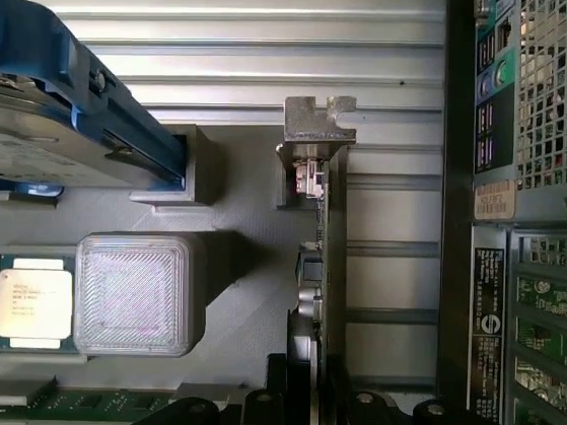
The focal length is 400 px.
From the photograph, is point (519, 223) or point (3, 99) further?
point (519, 223)

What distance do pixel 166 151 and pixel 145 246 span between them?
8.3 cm

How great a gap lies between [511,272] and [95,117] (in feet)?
0.660

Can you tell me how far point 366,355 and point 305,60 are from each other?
0.173m

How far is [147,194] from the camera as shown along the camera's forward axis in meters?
0.194

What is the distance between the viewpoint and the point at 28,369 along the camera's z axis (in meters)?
0.219

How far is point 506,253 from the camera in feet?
0.677

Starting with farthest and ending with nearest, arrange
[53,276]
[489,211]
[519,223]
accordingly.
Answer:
[53,276]
[489,211]
[519,223]

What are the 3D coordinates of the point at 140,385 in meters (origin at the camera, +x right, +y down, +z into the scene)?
(-0.081, 0.098, 0.221)

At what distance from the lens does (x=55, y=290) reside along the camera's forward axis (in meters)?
0.208

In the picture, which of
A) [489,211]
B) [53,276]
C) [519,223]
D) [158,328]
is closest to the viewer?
[158,328]

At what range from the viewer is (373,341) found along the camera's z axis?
225mm

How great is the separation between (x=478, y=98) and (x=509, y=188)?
5.7 centimetres

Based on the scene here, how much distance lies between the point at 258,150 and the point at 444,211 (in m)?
0.106

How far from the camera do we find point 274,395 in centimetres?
10.2

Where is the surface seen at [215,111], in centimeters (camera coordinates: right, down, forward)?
(-4.0, -5.9, 23.4)

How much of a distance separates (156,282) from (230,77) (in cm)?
17.7

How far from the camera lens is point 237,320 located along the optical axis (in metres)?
0.222

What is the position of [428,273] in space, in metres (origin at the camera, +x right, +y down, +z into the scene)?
(0.082, 0.034, 0.225)

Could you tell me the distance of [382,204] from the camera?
0.748ft

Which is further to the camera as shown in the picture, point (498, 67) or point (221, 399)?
point (221, 399)

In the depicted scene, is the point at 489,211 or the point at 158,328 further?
the point at 489,211

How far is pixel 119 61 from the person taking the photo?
236mm
